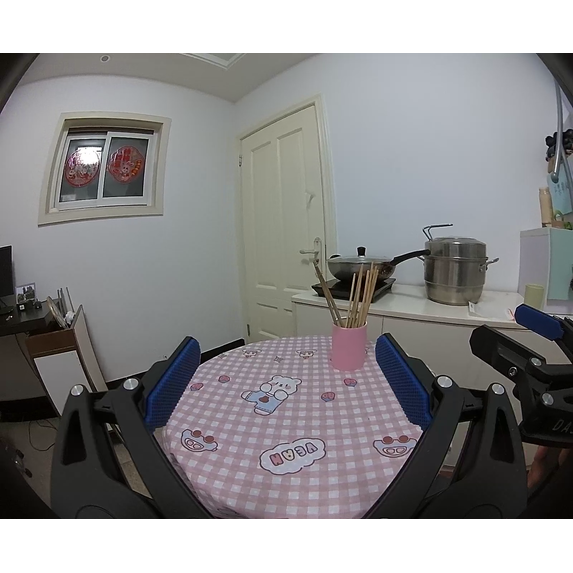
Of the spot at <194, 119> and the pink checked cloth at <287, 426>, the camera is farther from the spot at <194, 119>.
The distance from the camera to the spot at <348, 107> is 1.074 meters.
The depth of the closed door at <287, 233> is 1.546 meters.
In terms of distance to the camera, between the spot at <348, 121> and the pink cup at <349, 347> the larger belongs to the spot at <348, 121>.
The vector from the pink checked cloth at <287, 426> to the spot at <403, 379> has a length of 0.303 meters.
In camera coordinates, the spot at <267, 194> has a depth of 1.627 meters.
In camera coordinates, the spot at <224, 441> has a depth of 0.258 meters.
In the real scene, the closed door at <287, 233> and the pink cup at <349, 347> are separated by 1.193 meters, point to point.
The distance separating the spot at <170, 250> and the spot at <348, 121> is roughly 1.531 meters.
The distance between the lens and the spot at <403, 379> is 0.077 meters.
